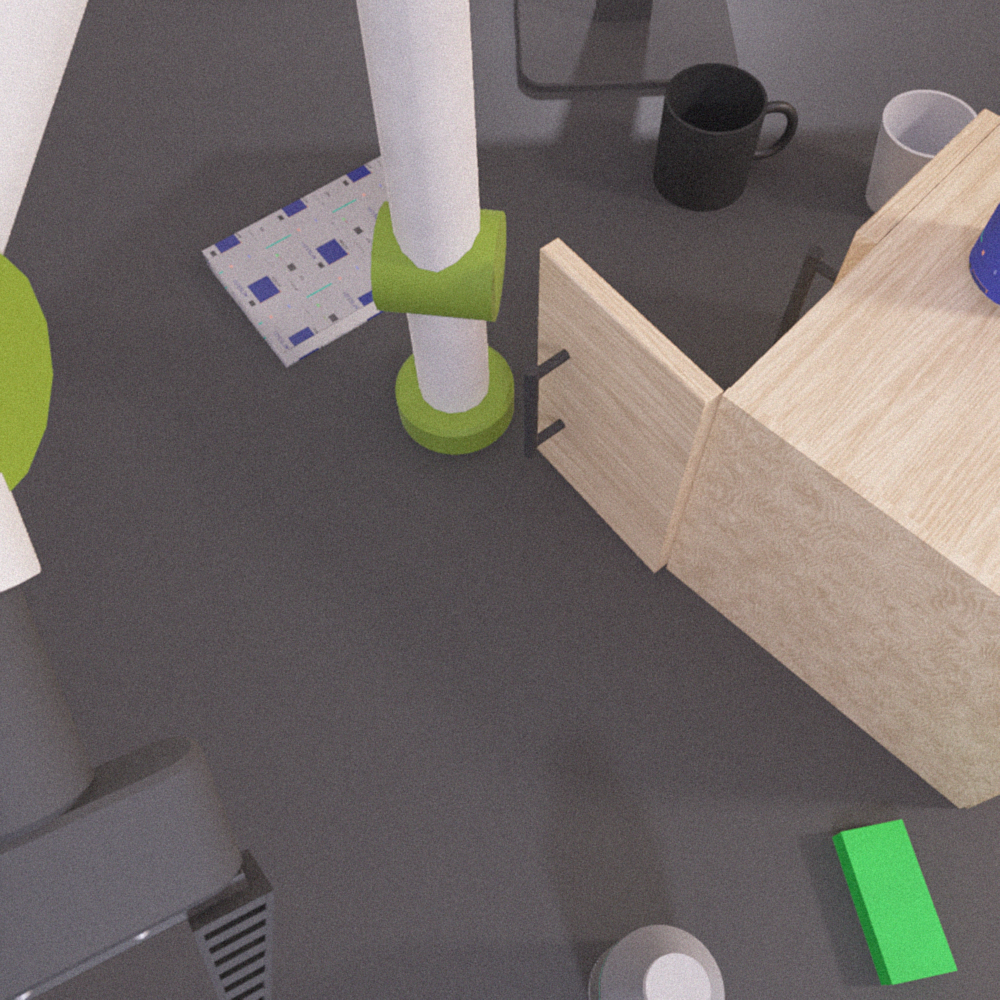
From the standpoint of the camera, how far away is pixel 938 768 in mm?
647

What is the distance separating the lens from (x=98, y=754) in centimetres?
69.3

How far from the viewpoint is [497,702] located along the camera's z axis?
70.4 cm

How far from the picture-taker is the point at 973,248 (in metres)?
0.568

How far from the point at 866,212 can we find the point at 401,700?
2.009 ft

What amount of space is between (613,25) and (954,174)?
528 millimetres

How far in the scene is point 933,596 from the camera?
52.1 centimetres

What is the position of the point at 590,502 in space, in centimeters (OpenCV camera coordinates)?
(7.1, 0.2, 76.9)

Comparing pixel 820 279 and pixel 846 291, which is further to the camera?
pixel 820 279

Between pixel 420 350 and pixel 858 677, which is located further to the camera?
pixel 420 350

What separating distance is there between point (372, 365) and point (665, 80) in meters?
0.432

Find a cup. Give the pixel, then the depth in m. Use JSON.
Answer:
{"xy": [917, 131], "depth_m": 0.884}

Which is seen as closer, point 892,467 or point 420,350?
point 892,467

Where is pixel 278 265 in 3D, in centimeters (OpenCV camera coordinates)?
(-19.5, -20.7, 86.7)

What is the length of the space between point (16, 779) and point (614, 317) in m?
0.397

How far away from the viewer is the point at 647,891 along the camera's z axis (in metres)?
0.644

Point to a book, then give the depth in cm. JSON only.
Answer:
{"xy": [307, 265], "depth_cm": 86.6}

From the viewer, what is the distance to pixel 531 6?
3.395 feet

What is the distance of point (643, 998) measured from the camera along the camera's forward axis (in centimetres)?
47.5
